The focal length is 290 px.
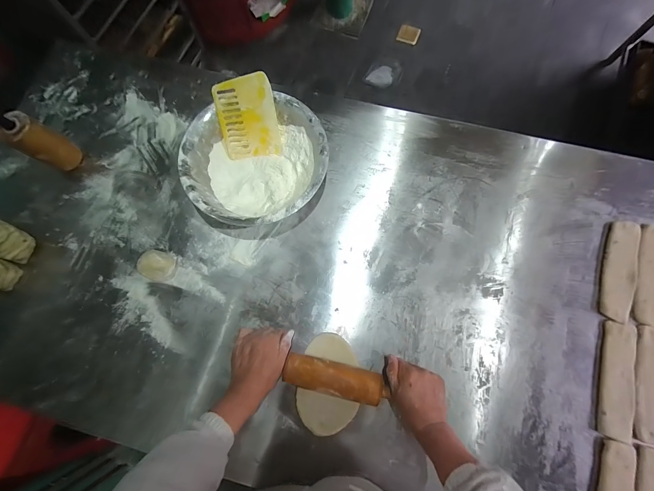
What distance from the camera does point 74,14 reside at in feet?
3.325

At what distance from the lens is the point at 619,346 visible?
539 millimetres

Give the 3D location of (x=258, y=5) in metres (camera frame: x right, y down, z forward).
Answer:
(-0.384, -1.339, 1.613)

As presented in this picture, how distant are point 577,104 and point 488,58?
54.8 centimetres

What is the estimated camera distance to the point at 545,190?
62.8 centimetres

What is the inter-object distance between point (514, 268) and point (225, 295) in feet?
1.909

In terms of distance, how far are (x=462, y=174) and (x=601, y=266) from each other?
0.325 meters

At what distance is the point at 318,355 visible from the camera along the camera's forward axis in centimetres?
52.8

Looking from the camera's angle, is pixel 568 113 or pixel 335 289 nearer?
pixel 335 289

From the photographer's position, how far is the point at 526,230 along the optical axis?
1.995ft

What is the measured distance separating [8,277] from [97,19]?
41.96 inches

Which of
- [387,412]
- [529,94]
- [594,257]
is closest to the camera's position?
[387,412]

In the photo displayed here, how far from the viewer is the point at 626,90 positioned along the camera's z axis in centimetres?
146.4

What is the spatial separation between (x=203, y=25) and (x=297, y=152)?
53.68 inches

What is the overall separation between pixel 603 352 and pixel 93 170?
3.669ft

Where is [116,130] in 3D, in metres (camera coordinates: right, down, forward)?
(-0.499, -0.272, 0.686)

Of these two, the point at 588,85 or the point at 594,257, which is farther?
the point at 588,85

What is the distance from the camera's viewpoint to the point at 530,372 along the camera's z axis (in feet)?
1.769

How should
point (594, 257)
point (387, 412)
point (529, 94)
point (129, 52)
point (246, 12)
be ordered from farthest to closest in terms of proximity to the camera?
1. point (529, 94)
2. point (246, 12)
3. point (129, 52)
4. point (594, 257)
5. point (387, 412)

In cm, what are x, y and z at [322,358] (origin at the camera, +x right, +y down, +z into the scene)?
(-0.7, 20.0, 51.1)

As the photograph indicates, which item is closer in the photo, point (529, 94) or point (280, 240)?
point (280, 240)

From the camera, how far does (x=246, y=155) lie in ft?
2.059

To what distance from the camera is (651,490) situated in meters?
0.488
